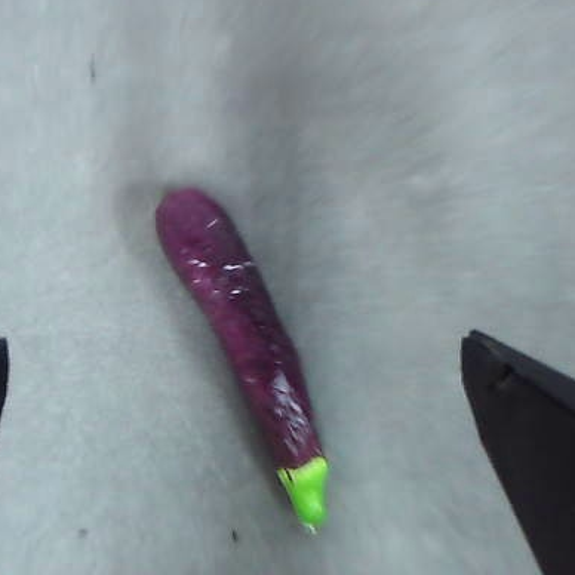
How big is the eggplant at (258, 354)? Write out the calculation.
Physical size ≈ 16.2 cm
Opposite edges: (174, 188), (325, 487)
Size in pixels = √((325 − 174)² + (487 − 188)²) = 335 px
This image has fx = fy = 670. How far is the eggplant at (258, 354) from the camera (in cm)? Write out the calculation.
Distance from the camera = focal length × physical size / size in pixels = 670 × 16.2 / 335 = 32.4 cm
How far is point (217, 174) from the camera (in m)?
0.38
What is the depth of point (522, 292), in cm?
35.4
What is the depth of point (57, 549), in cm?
32.6
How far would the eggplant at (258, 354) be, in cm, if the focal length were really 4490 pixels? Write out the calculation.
Distance from the camera = focal length × physical size / size in pixels = 4490 × 16.2 / 335 = 217.1 cm
